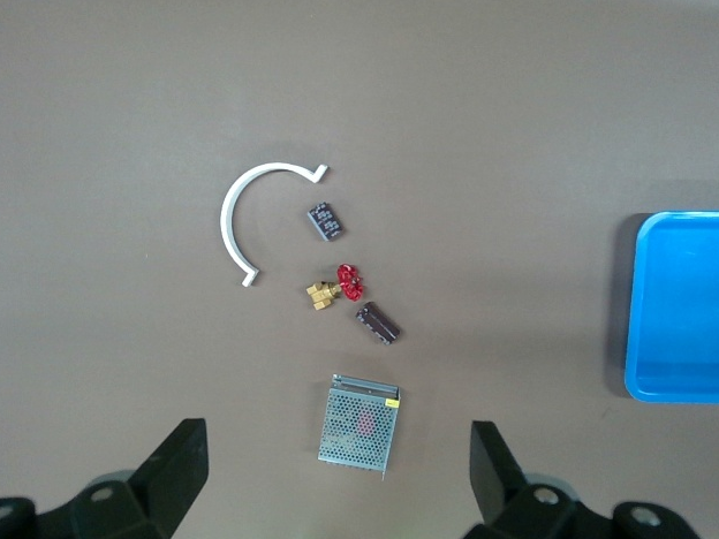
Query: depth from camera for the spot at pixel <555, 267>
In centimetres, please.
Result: 62.1 cm.
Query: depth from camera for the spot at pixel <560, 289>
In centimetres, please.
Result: 62.4 cm.
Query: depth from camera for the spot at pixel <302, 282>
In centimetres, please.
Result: 64.1 cm.
